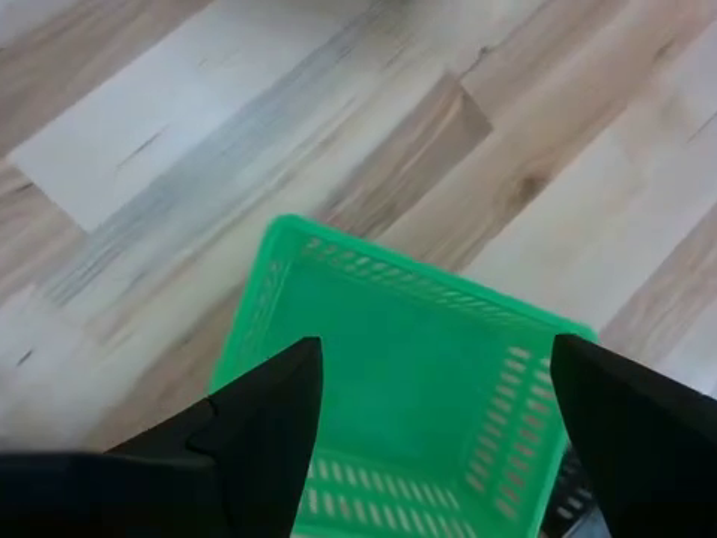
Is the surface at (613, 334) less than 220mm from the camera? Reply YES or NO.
NO
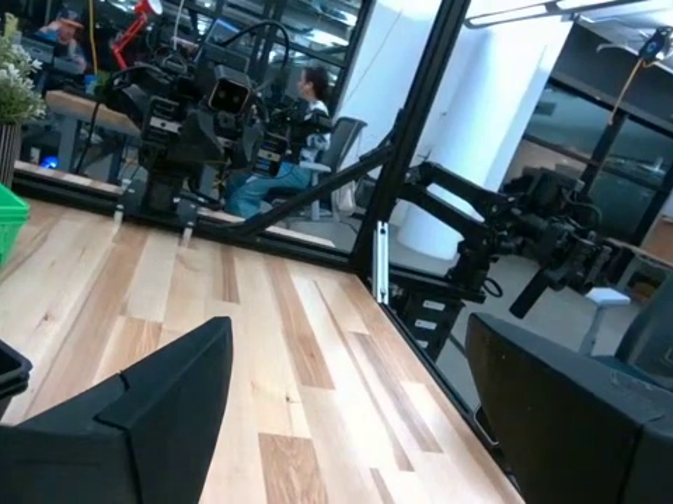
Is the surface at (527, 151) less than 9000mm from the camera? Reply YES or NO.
YES
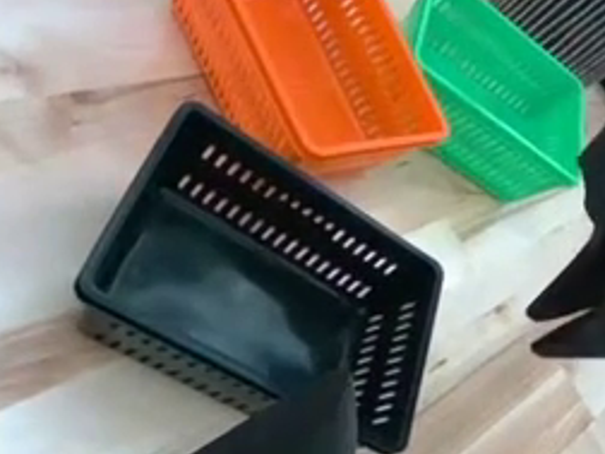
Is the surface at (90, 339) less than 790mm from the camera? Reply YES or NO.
YES
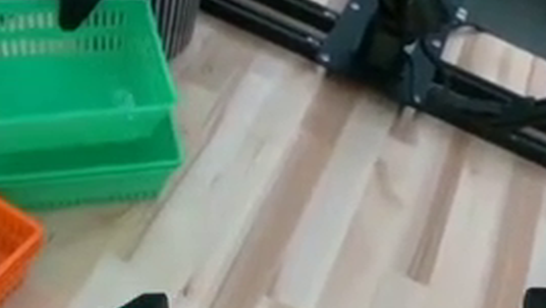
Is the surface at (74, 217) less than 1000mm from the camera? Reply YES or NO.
YES
